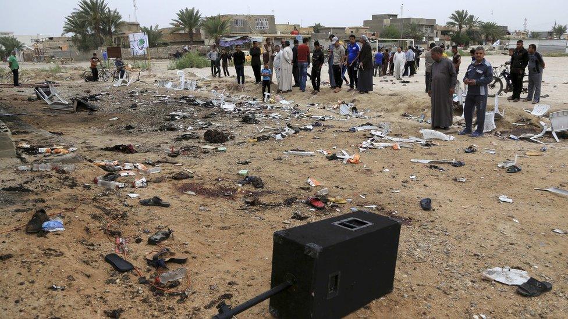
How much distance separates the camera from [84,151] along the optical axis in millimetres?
7242

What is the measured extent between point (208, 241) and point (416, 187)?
290cm

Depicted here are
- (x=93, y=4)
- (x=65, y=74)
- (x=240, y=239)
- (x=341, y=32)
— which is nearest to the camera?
(x=240, y=239)

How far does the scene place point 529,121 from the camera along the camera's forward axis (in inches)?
352

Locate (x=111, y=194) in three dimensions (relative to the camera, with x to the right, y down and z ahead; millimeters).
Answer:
(-1878, 386, 4781)

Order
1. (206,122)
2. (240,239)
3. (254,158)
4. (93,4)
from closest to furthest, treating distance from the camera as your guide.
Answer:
1. (240,239)
2. (254,158)
3. (206,122)
4. (93,4)

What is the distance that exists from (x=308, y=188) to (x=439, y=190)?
1632 mm

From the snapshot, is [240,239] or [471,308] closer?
[471,308]

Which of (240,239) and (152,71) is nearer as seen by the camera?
(240,239)

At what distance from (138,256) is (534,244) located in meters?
3.47

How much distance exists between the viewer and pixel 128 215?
4250mm

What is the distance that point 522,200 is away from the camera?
5105 millimetres

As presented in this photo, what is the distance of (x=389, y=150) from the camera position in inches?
291

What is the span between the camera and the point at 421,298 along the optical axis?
10.4 ft

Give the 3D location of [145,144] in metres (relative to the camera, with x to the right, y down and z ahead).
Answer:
(-2.55, -0.28, 8.09)

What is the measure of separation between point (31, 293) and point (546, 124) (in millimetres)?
9001

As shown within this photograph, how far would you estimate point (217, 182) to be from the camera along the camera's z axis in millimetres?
5656

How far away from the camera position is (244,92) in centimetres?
1630

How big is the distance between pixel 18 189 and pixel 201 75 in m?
16.9

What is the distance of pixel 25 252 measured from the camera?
3.16 m

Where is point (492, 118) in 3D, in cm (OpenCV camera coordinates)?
(416, -83, 878)

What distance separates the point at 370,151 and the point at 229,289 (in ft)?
15.2
